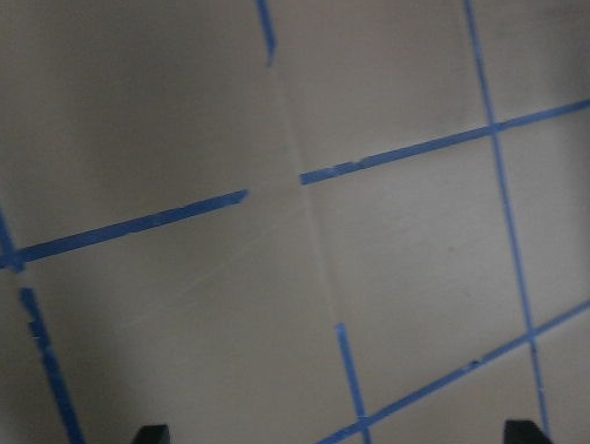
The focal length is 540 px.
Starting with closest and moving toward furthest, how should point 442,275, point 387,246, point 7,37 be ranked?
point 7,37, point 387,246, point 442,275

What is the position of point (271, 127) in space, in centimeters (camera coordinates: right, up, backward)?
(-2.0, 8.1, -46.7)

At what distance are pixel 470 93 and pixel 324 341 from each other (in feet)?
0.994

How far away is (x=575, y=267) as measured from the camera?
2.196ft

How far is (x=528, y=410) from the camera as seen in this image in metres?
0.635

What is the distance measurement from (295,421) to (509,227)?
1.057 ft

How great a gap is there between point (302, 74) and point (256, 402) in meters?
0.287

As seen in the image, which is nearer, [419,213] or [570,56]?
[419,213]

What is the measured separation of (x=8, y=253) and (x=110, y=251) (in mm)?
68

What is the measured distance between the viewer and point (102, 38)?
0.400 m

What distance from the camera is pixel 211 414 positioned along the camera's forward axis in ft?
1.463

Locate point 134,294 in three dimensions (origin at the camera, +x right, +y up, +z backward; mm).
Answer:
(-123, -55, -414)

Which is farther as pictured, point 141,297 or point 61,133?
point 141,297

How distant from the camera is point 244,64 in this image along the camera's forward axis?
0.454 meters

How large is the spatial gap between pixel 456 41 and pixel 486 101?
0.235 ft

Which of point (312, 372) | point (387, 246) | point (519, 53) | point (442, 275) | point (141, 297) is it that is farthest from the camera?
point (519, 53)

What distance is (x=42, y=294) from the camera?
15.10 inches

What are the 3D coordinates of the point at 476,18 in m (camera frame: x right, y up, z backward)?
(0.191, 0.214, -0.580)

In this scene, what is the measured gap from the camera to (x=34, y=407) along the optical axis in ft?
1.254

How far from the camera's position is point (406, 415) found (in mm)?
546

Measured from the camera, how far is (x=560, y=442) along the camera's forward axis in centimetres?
66.6

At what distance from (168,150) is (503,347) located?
430mm

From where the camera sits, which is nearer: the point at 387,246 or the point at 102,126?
the point at 102,126
